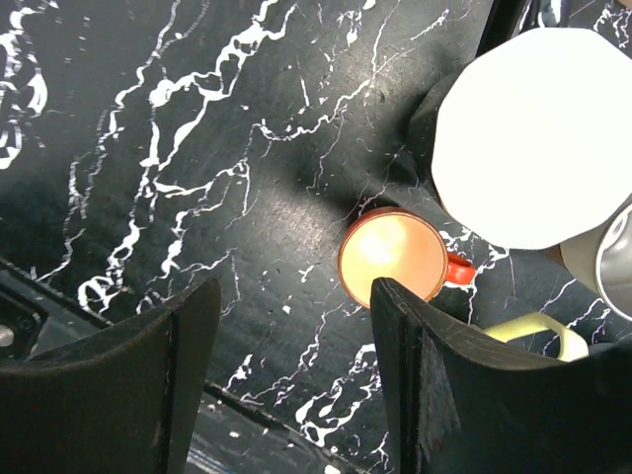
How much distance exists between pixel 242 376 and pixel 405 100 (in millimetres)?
249

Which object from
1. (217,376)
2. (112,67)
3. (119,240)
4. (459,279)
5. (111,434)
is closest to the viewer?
(111,434)

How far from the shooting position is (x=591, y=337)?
29.5cm

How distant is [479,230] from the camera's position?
15.9cm

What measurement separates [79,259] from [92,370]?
0.282 m

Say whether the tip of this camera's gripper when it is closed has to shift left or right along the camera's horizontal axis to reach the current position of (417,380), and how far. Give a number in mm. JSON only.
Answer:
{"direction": "right", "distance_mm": 33}

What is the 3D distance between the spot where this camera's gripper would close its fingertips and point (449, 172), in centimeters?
7.6

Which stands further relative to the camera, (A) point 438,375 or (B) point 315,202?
(B) point 315,202

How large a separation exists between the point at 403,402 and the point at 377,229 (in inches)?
5.22

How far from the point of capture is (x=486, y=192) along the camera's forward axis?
15.8 centimetres

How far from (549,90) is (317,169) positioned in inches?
5.93

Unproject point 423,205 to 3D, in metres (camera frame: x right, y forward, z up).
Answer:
(0.075, 0.273, 0.024)

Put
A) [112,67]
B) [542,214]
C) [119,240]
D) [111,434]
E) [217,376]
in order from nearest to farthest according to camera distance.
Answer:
[111,434] < [542,214] < [112,67] < [119,240] < [217,376]

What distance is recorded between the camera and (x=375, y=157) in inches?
10.44

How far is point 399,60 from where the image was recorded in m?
0.246

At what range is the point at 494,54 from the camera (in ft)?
0.465

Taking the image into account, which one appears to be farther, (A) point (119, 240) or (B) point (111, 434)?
(A) point (119, 240)

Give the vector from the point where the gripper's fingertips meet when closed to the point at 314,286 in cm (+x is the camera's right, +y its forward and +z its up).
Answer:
(0.6, 14.7, -1.8)

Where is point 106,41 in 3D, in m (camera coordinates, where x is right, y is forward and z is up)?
(-0.139, 0.253, 0.131)

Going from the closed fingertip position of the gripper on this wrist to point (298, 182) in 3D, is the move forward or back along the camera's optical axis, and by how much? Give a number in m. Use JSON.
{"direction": "forward", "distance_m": 0.124}

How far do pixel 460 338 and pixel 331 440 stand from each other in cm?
29.9

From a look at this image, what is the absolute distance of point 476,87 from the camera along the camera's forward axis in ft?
0.479

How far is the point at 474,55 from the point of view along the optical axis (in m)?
0.242

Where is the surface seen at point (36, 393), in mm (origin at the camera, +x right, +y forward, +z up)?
(-36, 49, -20)

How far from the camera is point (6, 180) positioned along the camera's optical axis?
0.939 feet

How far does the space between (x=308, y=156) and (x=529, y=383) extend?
0.234 m

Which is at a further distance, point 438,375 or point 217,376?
point 217,376
